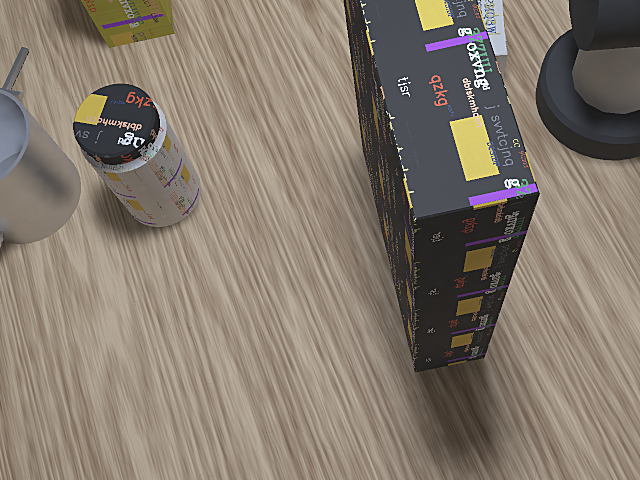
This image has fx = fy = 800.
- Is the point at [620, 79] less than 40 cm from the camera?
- No.
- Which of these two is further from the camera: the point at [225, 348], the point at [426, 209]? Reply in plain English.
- I'd go with the point at [225, 348].
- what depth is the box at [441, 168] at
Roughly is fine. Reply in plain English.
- Approximately 34 cm.
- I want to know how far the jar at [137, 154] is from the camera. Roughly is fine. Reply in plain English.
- 56 cm from the camera.
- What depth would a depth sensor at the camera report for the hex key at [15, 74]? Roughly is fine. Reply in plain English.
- Around 73 cm.
